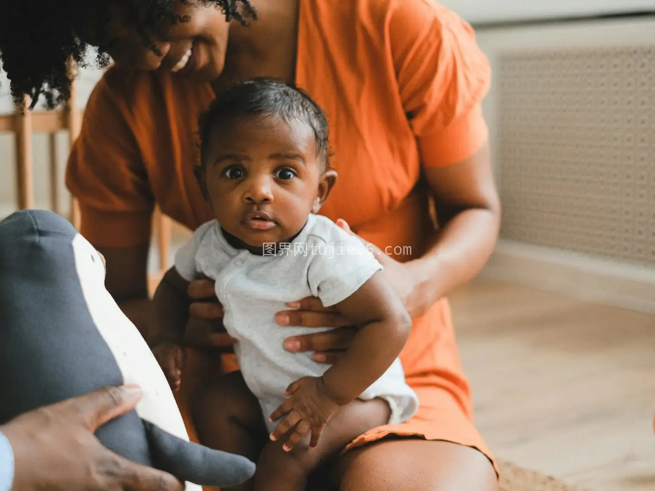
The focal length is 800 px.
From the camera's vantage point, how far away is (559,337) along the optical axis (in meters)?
2.13

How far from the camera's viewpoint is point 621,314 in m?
2.30

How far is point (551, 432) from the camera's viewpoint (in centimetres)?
159

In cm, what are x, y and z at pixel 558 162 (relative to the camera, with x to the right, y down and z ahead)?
(72, -26, 249)

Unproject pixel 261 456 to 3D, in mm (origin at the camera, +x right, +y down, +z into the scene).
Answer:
(-77, 244, 927)

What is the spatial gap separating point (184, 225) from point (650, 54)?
151 cm

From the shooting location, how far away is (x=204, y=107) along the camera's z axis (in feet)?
3.71

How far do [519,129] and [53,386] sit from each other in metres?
2.18

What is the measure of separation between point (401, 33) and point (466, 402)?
517 millimetres

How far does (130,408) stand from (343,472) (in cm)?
32

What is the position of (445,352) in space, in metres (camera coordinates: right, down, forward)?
(0.17, 0.15, 1.15)

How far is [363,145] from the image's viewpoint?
1085mm

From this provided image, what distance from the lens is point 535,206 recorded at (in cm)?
261

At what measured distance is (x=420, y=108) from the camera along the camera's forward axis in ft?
3.53

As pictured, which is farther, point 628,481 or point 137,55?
point 628,481

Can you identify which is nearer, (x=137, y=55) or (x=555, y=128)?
(x=137, y=55)

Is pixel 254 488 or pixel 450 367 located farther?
pixel 450 367

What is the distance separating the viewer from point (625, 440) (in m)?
1.54

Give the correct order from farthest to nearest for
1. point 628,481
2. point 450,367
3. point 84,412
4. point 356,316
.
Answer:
point 628,481 → point 450,367 → point 356,316 → point 84,412

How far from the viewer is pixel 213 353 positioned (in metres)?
1.14

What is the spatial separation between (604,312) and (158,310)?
5.29 feet

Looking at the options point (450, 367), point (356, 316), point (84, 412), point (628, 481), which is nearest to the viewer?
point (84, 412)

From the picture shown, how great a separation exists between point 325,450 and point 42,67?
2.01 feet
